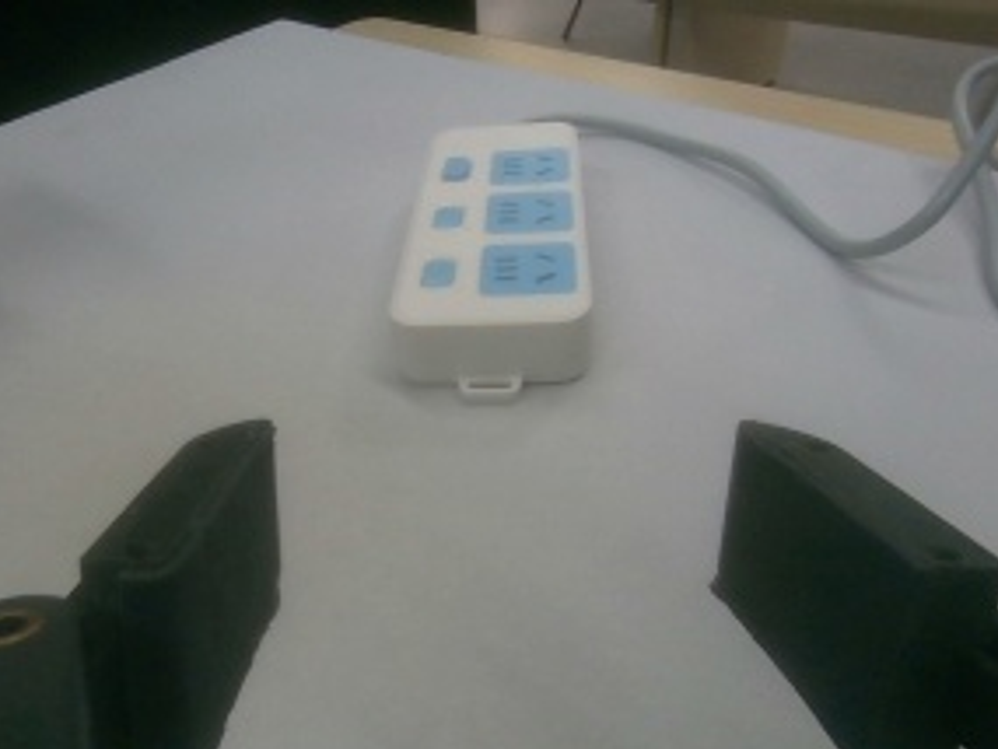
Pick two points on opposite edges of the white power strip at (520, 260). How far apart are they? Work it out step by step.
True size: about 6.9 cm
Edges: (404, 260), (586, 260)
Apparent size = 586 - 404 = 182 px
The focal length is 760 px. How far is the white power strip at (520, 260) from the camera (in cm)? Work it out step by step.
Depth = focal length * true size / apparent size = 760 * 6.9 / 182 = 28.8 cm
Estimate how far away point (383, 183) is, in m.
0.41
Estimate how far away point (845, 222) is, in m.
0.34
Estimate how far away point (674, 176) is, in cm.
38.1
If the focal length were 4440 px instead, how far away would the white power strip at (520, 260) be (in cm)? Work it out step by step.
Depth = focal length * true size / apparent size = 4440 * 6.9 / 182 = 168.3 cm
